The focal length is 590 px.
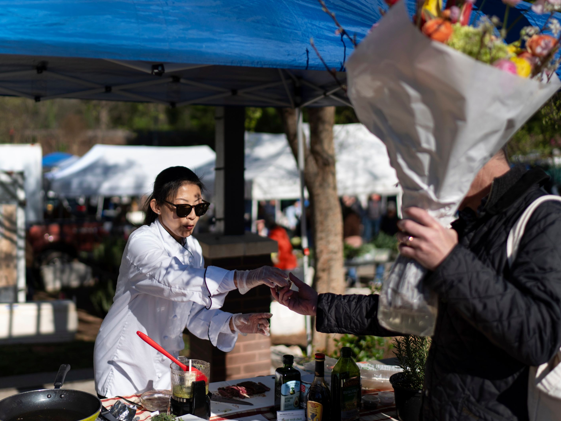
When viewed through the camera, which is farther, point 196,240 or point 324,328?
point 196,240

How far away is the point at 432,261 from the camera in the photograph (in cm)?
145

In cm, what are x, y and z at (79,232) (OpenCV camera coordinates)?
(-441, 47, 1276)

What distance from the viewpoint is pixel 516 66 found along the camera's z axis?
1.35m

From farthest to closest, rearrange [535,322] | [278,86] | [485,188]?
[278,86] → [485,188] → [535,322]

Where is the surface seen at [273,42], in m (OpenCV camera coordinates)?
(-0.04, -0.79, 2.78)

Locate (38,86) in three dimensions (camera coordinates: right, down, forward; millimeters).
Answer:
(-1782, -914, 4290)

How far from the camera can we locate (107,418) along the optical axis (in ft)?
7.64

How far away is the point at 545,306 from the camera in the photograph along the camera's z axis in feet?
4.63

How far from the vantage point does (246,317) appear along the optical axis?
2709 mm

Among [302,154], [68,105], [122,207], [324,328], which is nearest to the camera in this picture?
[324,328]

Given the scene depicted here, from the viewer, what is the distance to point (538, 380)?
1.52m

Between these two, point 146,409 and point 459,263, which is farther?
point 146,409

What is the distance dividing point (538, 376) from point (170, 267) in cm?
156

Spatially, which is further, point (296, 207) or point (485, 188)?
point (296, 207)

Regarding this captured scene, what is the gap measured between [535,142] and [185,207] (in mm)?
18369

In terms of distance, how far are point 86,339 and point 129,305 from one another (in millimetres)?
5801

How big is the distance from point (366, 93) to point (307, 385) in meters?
1.55

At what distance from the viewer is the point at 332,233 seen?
285 inches

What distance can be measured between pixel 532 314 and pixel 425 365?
2.33 feet

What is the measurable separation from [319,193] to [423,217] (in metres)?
5.60

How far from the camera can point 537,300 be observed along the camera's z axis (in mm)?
1421

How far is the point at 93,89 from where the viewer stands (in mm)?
4514
